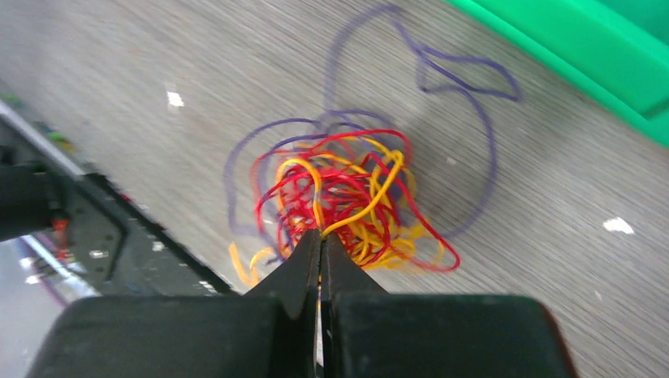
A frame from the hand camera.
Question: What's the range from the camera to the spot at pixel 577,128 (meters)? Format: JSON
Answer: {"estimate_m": 0.168}

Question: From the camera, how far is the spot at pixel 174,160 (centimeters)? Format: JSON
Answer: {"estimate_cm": 26.7}

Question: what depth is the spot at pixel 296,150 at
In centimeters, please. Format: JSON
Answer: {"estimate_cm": 22.6}

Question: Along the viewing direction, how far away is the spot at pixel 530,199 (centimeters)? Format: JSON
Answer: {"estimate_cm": 18.1}

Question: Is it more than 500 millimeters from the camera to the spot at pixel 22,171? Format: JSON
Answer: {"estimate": false}

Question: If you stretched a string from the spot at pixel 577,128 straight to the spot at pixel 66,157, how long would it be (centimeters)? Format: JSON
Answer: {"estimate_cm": 38.9}

